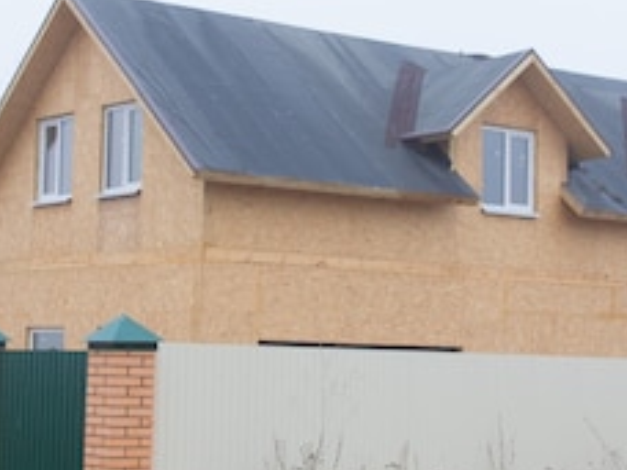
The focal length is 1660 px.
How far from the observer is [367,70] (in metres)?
23.7

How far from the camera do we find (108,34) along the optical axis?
2072 cm

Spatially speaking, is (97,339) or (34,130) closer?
(97,339)

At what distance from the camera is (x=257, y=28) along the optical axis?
76.2 ft

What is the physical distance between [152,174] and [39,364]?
260 inches

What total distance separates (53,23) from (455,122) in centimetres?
546

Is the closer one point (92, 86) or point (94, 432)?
point (94, 432)

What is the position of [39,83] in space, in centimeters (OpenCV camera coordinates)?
(-379, -209, 2298)

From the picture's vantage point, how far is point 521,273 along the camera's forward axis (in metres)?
23.0

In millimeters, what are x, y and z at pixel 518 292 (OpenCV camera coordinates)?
(2826, 794, 22965)

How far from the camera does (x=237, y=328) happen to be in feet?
65.5

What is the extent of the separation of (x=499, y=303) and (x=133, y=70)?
20.2ft

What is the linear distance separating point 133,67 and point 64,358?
7038mm

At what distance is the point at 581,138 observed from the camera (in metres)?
23.6

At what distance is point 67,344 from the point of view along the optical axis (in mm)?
22080

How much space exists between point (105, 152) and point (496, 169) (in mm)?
5458

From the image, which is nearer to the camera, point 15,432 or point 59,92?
point 15,432

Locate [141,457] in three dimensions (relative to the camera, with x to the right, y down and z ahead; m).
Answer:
(-1.35, 1.75, 13.15)

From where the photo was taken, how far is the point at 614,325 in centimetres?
2420

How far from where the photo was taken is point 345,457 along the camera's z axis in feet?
47.4

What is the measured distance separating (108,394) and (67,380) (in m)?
0.79
